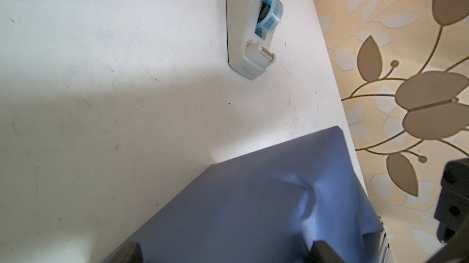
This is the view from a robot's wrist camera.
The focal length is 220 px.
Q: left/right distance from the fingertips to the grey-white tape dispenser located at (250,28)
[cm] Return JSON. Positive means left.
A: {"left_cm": -3.0}
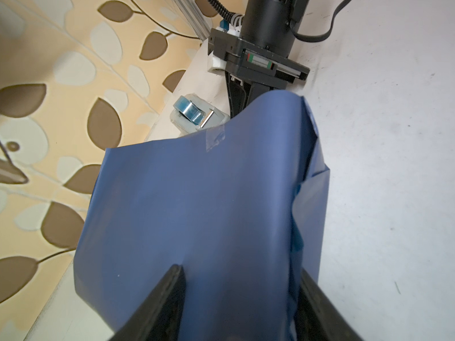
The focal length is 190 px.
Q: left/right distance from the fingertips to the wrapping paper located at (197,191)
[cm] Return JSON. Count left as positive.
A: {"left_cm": 2.7}
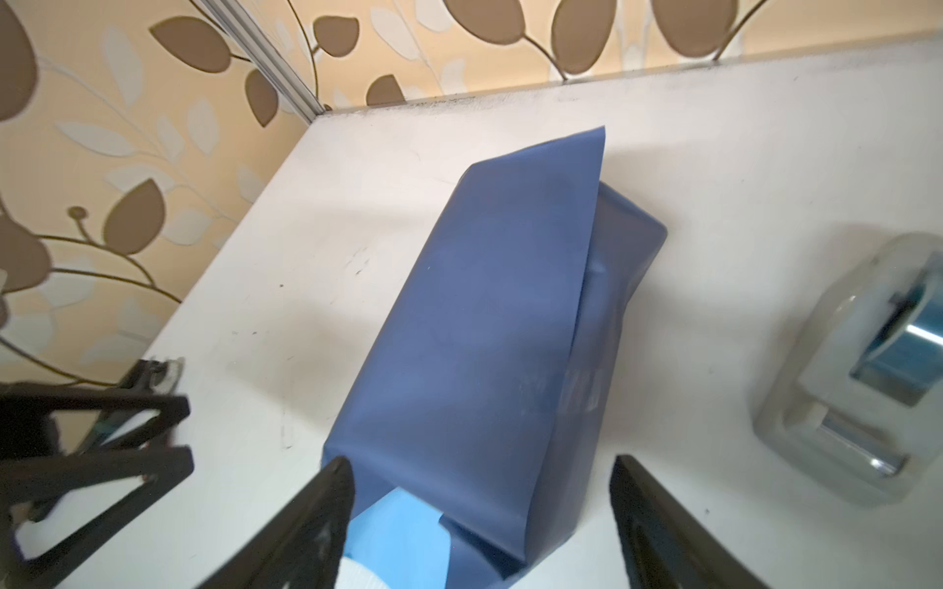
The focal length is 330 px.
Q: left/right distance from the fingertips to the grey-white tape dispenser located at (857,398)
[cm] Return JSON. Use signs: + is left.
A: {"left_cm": -17.3}
